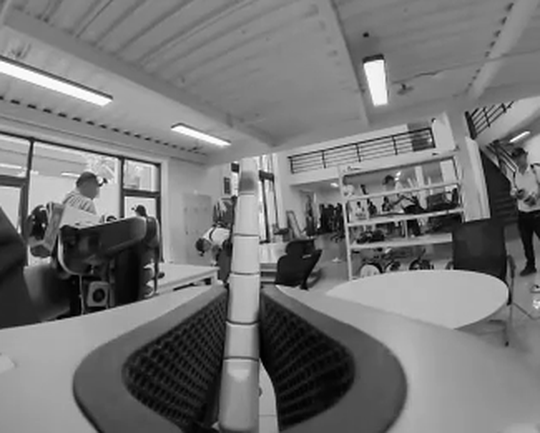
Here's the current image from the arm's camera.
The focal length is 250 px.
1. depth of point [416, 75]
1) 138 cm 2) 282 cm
2)
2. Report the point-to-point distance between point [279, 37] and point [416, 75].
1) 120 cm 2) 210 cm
2)
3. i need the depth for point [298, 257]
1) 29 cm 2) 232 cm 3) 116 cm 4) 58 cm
2)
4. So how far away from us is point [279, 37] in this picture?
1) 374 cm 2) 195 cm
2)
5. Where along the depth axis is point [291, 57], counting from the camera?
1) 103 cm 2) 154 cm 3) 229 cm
3)
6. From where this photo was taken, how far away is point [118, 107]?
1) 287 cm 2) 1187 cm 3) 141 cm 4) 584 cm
1)
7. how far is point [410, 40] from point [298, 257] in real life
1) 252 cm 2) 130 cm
1)
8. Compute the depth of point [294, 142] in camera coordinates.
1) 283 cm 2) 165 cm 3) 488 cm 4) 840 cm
3)
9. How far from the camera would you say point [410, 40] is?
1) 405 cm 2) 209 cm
2)
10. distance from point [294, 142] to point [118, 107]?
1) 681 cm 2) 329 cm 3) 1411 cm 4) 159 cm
2)
